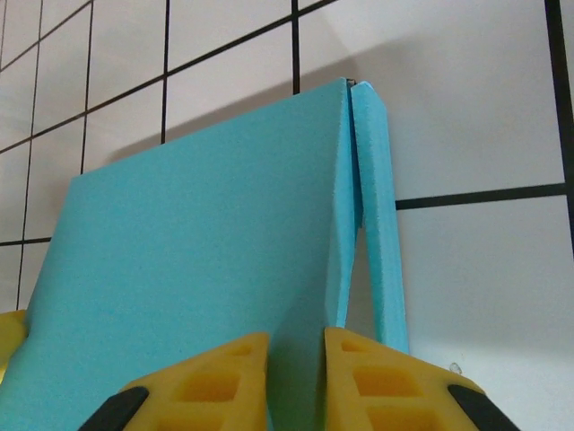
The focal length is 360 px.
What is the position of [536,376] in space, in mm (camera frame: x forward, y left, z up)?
(109, -78, -49)

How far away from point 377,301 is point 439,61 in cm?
9.3

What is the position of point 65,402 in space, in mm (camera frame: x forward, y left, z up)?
(142, 90, -74)

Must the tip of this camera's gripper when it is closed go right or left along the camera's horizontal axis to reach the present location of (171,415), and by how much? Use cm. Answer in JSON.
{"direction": "left", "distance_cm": 2.1}

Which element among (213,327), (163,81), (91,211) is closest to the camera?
(213,327)

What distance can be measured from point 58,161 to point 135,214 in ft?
0.63

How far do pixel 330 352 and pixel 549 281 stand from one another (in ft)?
0.26

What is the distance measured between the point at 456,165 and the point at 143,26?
0.24 meters

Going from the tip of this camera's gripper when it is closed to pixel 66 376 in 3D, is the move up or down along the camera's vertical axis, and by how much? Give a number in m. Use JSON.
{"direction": "down", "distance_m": 0.032}

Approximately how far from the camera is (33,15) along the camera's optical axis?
1.193ft

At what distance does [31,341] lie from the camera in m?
0.18

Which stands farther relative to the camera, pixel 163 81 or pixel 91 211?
pixel 163 81

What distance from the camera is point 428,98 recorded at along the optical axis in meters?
0.14

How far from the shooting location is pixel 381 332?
115 mm

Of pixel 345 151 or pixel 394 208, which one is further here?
pixel 394 208

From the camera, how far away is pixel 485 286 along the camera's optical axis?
0.390ft

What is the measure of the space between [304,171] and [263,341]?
55 mm

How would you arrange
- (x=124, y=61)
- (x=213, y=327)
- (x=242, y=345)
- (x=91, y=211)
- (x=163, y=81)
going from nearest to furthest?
(x=242, y=345), (x=213, y=327), (x=91, y=211), (x=163, y=81), (x=124, y=61)

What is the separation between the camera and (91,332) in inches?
5.97

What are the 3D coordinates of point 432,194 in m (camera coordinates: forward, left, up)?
(0.131, -0.054, 0.009)

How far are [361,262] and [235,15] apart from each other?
0.509ft

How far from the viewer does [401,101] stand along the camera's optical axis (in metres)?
0.14

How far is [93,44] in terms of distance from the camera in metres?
0.29

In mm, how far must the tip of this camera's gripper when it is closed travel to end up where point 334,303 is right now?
16

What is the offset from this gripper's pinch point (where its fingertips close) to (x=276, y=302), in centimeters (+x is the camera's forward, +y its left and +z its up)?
(0.7, 0.5, 1.1)

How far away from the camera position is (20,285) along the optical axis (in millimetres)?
320

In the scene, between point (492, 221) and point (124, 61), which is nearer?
point (492, 221)
